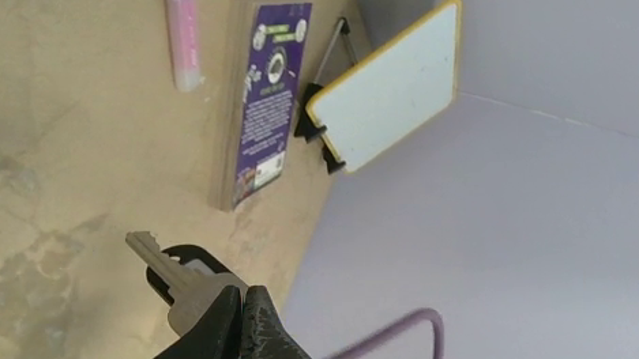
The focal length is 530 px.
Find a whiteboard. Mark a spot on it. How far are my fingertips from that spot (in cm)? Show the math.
Where the fingertips would meet: at (244, 297), depth ≈ 14.8 cm
Whiteboard: at (405, 82), depth ≈ 69.1 cm
Forward = object depth − fingertip depth = 69.1 − 14.8 = 54.3 cm
Right of the fingertips ≈ 17.9 cm
Down from the fingertips ≈ -19.0 cm
Straight-line distance = √(forward² + right² + down²) = √(54.3² + 17.9² + (-19.0)²) = 60.2 cm
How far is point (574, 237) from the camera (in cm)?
80.6
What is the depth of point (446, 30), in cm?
63.0
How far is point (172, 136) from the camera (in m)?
0.440
